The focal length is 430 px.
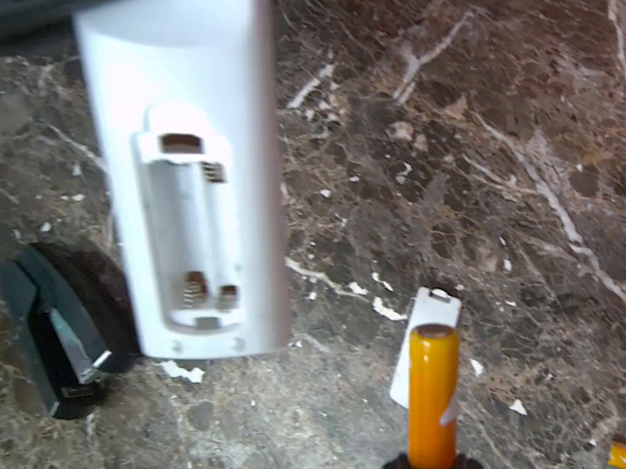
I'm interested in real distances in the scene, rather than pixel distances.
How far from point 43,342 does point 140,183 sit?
0.695ft

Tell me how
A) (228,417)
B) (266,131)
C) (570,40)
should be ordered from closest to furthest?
(266,131) < (570,40) < (228,417)

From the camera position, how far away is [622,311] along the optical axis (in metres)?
0.19

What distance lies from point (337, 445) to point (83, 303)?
0.17 m

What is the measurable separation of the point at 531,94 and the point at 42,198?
1.145 feet

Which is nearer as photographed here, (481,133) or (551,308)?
(551,308)

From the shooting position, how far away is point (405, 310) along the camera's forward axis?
24.2 cm

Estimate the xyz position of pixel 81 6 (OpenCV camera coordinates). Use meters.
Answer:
(-0.055, -0.053, 0.127)

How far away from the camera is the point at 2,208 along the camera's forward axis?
15.37 inches

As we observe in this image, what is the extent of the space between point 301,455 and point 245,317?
0.13m

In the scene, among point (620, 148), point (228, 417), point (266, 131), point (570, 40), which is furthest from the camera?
point (228, 417)

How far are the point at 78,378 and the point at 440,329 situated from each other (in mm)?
285

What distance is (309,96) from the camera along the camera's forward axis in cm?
29.5

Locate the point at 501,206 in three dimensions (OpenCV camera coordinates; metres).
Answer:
(0.106, -0.014, 0.227)

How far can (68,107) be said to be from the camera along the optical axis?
384 millimetres

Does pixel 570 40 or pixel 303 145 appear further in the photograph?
pixel 303 145

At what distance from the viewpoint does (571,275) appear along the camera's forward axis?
0.20 m

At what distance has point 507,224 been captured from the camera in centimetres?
22.4

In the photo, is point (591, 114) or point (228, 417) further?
point (228, 417)

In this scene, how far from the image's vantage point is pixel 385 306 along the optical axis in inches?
9.73

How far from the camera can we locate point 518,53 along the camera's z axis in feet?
0.78

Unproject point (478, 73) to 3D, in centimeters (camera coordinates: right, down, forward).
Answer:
(10.0, -9.1, 24.7)

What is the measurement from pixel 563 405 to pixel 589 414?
0.01m
